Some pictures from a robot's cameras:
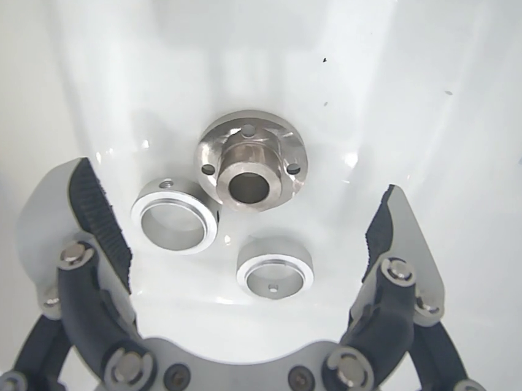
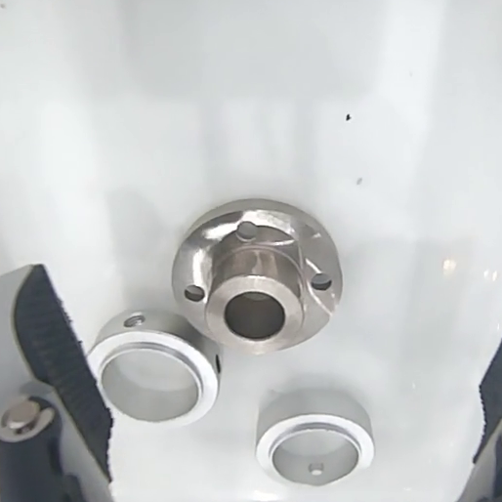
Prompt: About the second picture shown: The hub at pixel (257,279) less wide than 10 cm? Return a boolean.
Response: true

